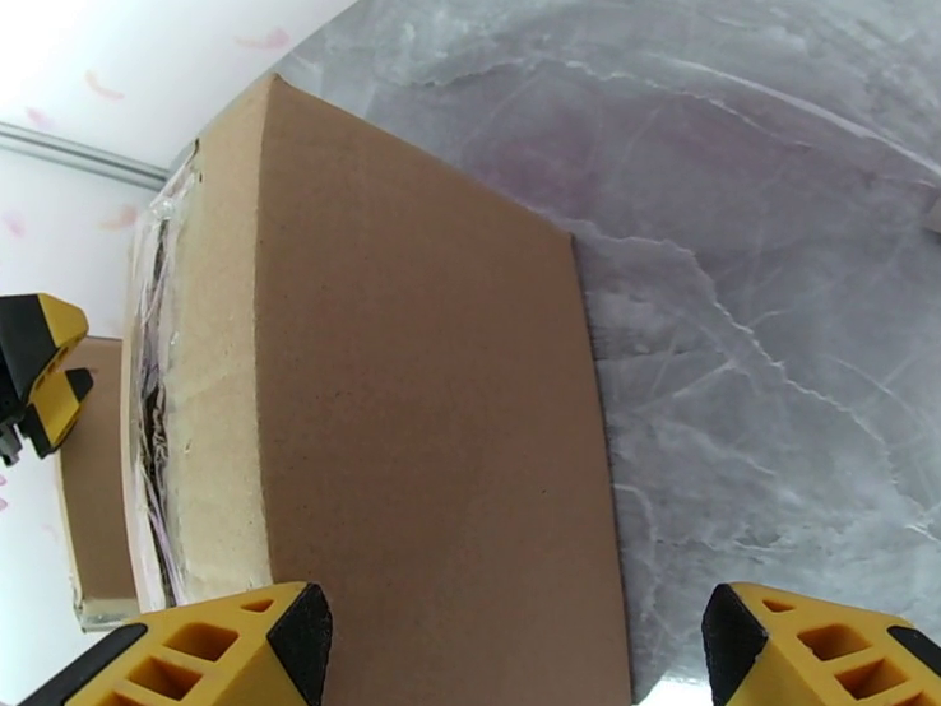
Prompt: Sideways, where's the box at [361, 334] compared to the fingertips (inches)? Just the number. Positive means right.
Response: -1.6

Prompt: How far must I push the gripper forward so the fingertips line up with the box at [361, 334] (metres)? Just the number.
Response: 0.065

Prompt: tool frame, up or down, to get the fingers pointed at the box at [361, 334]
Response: up

